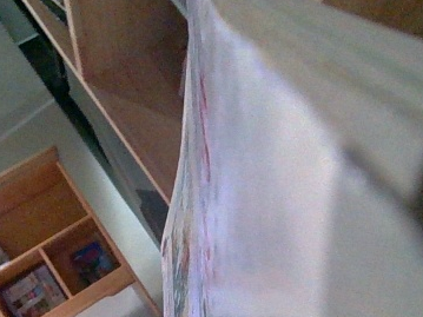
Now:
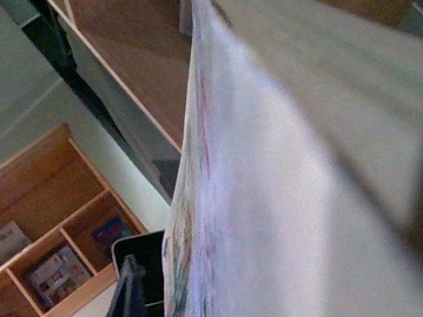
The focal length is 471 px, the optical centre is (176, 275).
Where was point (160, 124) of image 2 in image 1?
[154, 178]
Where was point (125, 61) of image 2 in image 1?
[126, 116]
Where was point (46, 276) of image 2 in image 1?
[20, 294]
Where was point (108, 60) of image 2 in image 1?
[110, 113]
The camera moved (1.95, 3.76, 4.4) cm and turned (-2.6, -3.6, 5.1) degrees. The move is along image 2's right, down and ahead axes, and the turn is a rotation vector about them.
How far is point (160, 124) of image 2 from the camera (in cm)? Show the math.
Match in image 1: (154, 178)
Lens distortion: small
Without the rotation = (154, 178) rotated by (2.6, 3.6, -5.1) degrees = (174, 157)
Parallax in y = 157 - 124 = 33 px
Pixels from centre = 157 - 275 = -118 px
Depth = (focal length * move down - pixels from centre * move ahead) / parallax = (471 * 3.76 - (-118) * 4.4) / 33 = (1770.96 - (-519.2)) / 33 = 2290.16 / 33 = 69.4 cm
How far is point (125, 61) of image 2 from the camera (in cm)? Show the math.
Match in image 1: (126, 116)
Lens distortion: small
Without the rotation = (126, 116) rotated by (2.6, 3.6, -5.1) degrees = (140, 97)
Parallax in y = 97 - 61 = 36 px
Pixels from centre = 97 - 275 = -178 px
Depth = (focal length * move down - pixels from centre * move ahead) / parallax = (471 * 3.76 - (-178) * 4.4) / 36 = (1770.96 - (-783.2)) / 36 = 2554.16 / 36 = 70.9 cm
